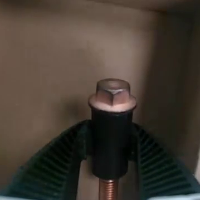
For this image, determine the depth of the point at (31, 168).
The point at (31, 168) has a depth from the camera of 9.9 centimeters.
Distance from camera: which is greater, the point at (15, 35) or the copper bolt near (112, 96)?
Between the point at (15, 35) and the copper bolt near (112, 96), the one lying at greater depth is the point at (15, 35).
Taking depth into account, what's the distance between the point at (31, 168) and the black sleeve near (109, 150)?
The real-world distance between the point at (31, 168) and the black sleeve near (109, 150) is approximately 3.9 centimeters.
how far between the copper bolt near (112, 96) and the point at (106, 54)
The distance of the copper bolt near (112, 96) from the point at (106, 54) is about 5.1 centimeters.
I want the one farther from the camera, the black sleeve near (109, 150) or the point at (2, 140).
In this photo, of the black sleeve near (109, 150) and the point at (2, 140), the more distant one is the point at (2, 140).
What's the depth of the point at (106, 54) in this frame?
The point at (106, 54) sits 15.5 centimeters from the camera.
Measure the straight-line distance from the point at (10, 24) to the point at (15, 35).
The segment joining the point at (10, 24) and the point at (15, 35) has a length of 0.8 centimeters.
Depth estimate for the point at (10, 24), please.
From the viewpoint of this photo, the point at (10, 24) is 16.3 centimeters away.
